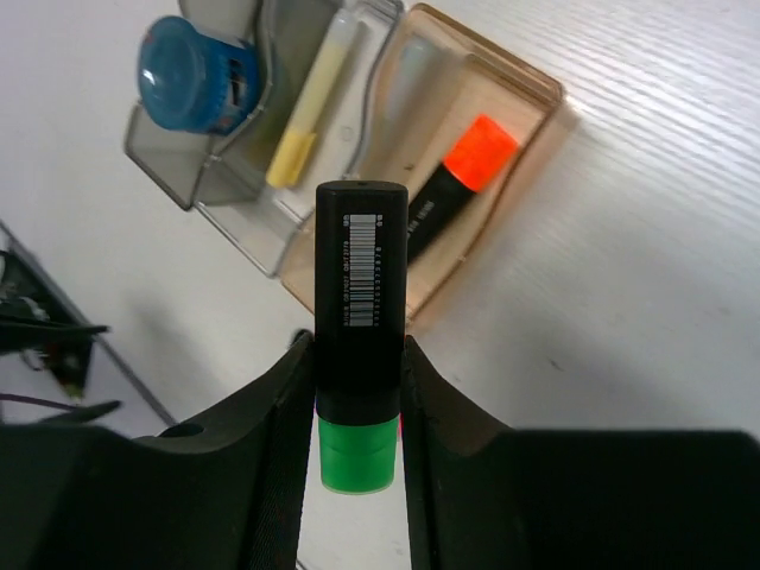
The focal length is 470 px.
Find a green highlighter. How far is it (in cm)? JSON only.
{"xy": [360, 236], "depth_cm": 12.5}
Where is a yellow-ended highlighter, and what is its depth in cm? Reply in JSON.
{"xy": [299, 135], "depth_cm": 30.0}
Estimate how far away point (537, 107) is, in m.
0.241
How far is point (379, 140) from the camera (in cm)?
25.7
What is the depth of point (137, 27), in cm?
38.9
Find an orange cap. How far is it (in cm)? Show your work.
Location: (483, 149)
Opposite edges: (459, 178), (502, 128)
Apparent span = √((502 − 459)² + (178 − 128)²) = 66 px
True span ≈ 3.3 cm
Distance from the camera = focal length × true span ÷ apparent span = 470 × 3.3 ÷ 66 = 23.5 cm
